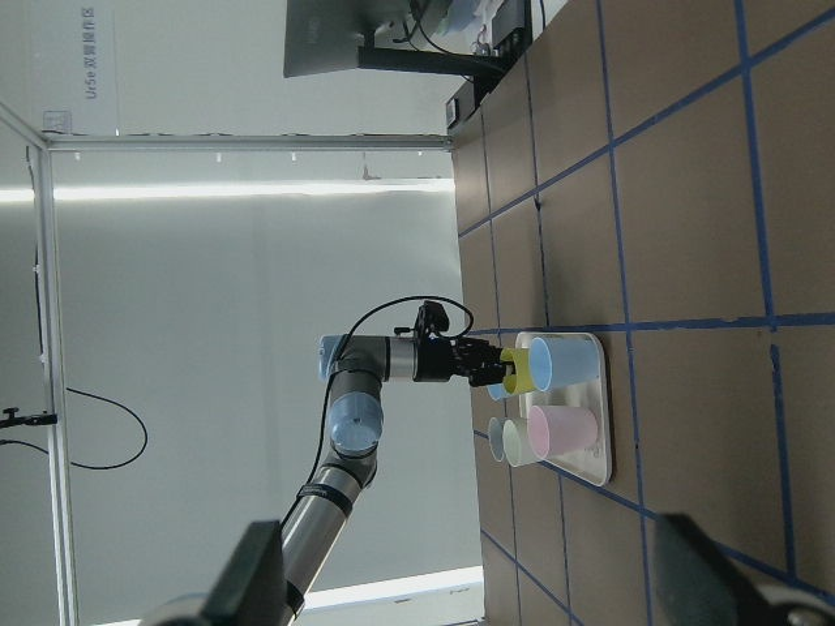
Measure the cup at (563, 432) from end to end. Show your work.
Actual size ~ 10.1 cm
Edges: (527, 432), (598, 432)
Size in the image = 598 - 527 = 71 px
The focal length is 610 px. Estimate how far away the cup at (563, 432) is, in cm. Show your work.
Depth = focal length * actual size / size in the image = 610 * 10.1 / 71 = 86.8 cm
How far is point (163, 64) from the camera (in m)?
2.606
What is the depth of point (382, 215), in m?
2.748
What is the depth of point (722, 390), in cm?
62.8
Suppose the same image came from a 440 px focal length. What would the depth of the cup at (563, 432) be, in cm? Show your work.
Depth = focal length * actual size / size in the image = 440 * 10.1 / 71 = 62.6 cm
